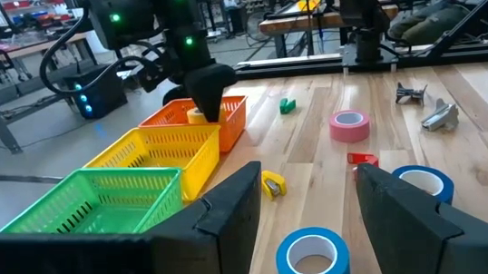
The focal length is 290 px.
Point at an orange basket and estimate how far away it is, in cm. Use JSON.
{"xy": [170, 114], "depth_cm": 53.2}
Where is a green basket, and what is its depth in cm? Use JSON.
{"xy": [106, 200], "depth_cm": 37.2}
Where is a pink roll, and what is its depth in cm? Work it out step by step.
Pixel: (348, 121)
Opposite edges: (330, 126), (369, 126)
Size in the image = 369 - 330 = 39 px
Physical size ≈ 5.8 cm
Distance from the camera = focal length × physical size / size in the image = 290 × 5.8 / 39 = 43.1 cm
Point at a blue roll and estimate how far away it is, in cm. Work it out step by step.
Pixel: (314, 240)
Opposite edges: (276, 258), (348, 258)
Size in the image = 348 - 276 = 72 px
Physical size ≈ 6.0 cm
Distance from the camera = focal length × physical size / size in the image = 290 × 6.0 / 72 = 24.2 cm
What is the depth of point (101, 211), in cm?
37.2
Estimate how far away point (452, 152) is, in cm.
37.9
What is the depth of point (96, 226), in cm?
35.3
